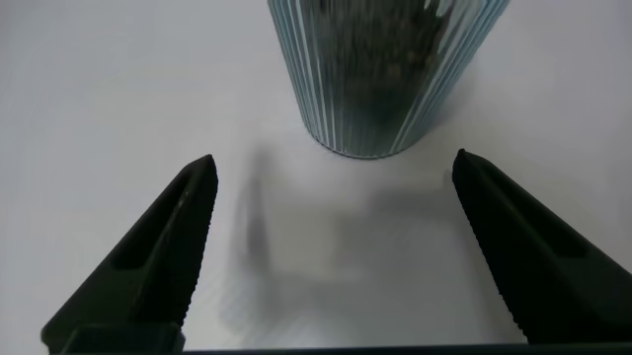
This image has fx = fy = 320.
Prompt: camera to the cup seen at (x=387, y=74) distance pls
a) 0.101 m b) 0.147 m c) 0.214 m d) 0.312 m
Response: a

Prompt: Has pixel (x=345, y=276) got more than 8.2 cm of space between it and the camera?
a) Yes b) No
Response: a

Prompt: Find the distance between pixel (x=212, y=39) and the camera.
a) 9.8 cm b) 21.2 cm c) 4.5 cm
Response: b

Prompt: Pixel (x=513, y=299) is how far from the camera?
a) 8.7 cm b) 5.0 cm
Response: a

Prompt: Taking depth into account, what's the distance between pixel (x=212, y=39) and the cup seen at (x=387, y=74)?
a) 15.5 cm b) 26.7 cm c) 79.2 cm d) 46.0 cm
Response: a

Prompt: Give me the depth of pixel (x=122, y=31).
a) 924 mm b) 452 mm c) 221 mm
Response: c

